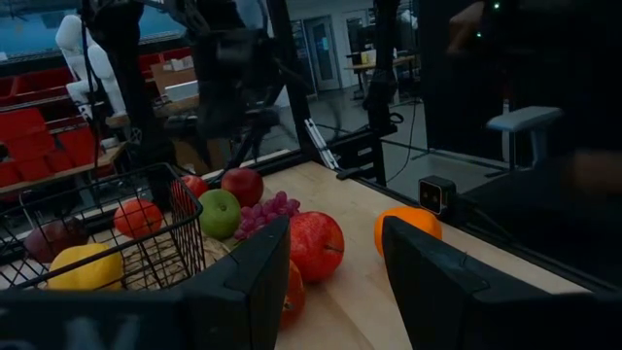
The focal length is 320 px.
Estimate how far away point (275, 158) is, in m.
0.846
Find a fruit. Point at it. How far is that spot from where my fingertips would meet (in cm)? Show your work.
Where the fingertips would meet: at (342, 233), depth ≈ 11.0 cm
Fruit: at (316, 256), depth ≈ 35.4 cm
Ahead = object depth − fingertip depth = 35.4 − 11.0 = 24.4 cm
Right of the fingertips ≈ -0.7 cm
Down from the fingertips ≈ 6.9 cm
Distance = √(ahead² + right² + down²) = √(24.4² + (-0.7)² + 6.9²) = 25.4 cm
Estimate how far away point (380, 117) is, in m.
0.844
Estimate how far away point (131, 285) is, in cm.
45.1
